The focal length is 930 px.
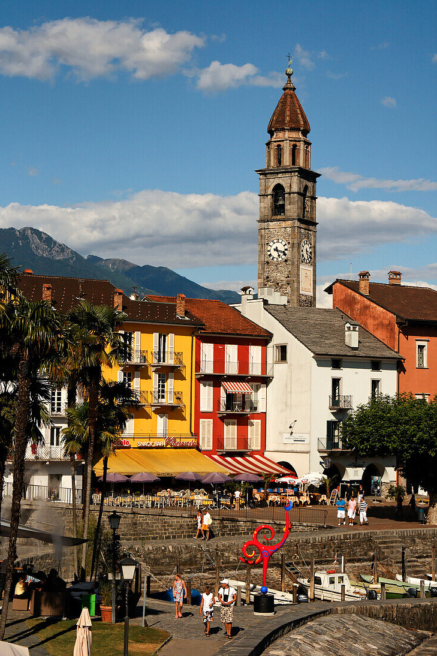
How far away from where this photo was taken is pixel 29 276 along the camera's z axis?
6008 cm

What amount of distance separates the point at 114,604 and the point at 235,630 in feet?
12.6

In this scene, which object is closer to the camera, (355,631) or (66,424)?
(355,631)

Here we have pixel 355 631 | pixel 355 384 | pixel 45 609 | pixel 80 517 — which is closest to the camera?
pixel 45 609

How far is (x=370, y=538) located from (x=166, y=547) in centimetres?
1093

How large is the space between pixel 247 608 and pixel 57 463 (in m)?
23.8

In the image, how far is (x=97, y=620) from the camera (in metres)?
28.8

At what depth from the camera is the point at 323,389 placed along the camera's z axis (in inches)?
2463

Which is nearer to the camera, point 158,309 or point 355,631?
point 355,631

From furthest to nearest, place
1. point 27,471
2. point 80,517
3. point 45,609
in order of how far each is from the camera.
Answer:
point 27,471, point 80,517, point 45,609

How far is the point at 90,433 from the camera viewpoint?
3797cm

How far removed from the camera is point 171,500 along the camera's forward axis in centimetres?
5238

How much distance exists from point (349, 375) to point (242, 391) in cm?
764

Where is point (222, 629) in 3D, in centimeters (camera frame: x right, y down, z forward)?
(11, 943, 2921)

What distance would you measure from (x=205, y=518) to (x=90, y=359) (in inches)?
458

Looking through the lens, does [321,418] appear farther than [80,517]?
Yes

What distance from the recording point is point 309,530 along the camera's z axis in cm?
4698

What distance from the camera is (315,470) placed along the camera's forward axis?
60.6 m

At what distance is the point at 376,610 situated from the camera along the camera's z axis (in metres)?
35.8

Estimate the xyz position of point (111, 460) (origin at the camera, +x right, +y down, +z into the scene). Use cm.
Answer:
(-631, 782, 5531)

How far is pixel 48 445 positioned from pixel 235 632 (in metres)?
28.4

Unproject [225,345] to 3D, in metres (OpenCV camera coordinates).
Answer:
(0.49, 1.20, 63.31)

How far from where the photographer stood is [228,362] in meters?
63.2
